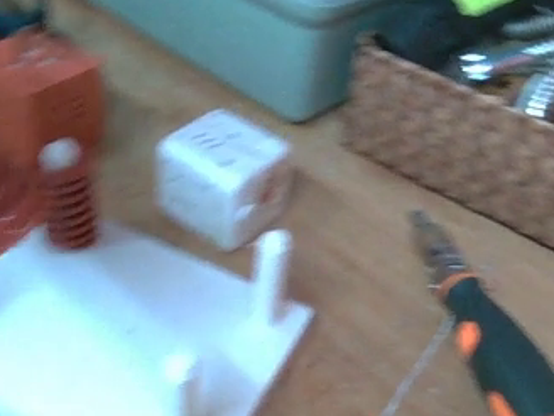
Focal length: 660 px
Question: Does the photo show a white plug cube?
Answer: Yes.

